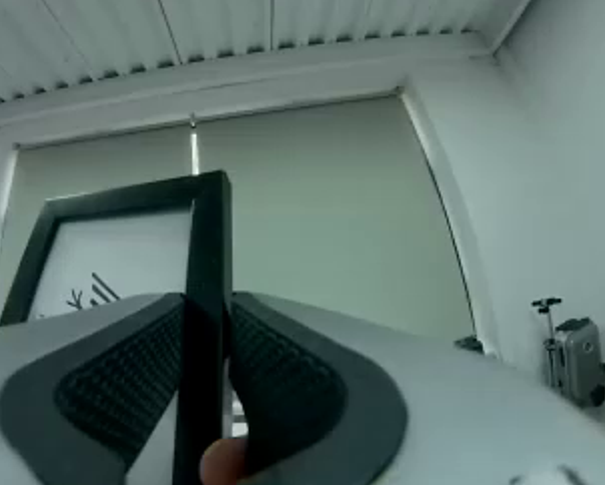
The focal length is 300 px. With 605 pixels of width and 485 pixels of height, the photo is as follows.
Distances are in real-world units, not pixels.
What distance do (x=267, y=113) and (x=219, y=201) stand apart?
2.28 metres

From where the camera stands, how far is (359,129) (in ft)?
7.35

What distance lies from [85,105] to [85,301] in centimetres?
248.3

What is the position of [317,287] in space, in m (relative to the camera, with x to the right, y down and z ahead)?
(0.096, 0.283, 2.019)

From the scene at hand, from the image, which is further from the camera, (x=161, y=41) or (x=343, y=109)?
(x=343, y=109)

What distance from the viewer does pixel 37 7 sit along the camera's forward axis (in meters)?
0.95

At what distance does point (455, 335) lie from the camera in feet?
6.81

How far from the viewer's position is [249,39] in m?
1.79

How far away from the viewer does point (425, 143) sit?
2244 mm

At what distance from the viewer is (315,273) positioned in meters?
2.03

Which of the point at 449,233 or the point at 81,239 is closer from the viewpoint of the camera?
the point at 81,239

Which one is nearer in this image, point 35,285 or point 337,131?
point 35,285

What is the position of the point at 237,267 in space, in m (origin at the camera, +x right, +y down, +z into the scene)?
(-0.409, 0.170, 1.972)

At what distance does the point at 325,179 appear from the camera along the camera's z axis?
214.2 centimetres

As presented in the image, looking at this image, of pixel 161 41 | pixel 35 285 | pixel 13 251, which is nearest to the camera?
pixel 35 285

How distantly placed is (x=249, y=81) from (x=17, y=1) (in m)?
1.72

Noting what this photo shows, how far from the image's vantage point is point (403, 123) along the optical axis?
7.536 feet

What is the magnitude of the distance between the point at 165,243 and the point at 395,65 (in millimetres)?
2528

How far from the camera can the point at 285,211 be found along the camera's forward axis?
6.796ft

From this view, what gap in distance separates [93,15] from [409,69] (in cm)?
238.1

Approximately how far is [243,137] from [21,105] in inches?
79.57

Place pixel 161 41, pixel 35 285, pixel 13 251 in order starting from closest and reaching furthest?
pixel 35 285
pixel 161 41
pixel 13 251

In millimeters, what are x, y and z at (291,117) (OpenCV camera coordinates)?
(-53, -943, 2200)
